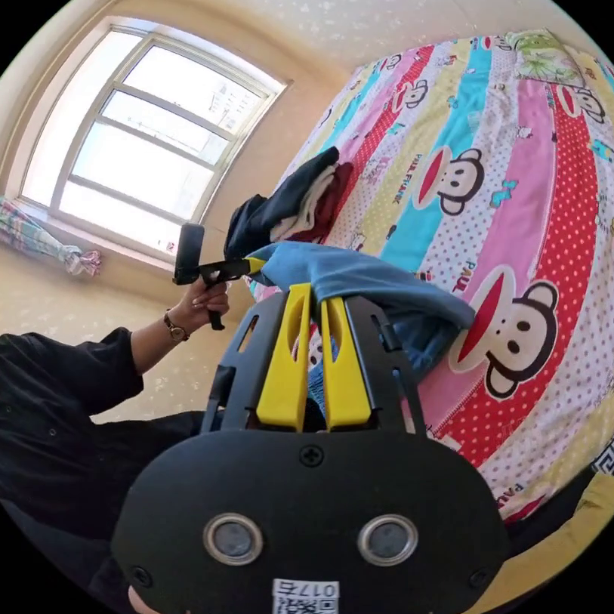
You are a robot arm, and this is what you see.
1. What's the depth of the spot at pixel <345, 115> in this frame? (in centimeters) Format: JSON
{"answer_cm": 70.4}
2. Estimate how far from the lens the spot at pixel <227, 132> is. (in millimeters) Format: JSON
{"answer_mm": 1114}
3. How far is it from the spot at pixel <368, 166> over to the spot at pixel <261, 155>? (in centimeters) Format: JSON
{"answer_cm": 101.1}
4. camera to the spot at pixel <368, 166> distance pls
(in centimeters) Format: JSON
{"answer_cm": 51.5}
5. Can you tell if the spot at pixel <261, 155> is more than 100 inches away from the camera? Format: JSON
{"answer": false}
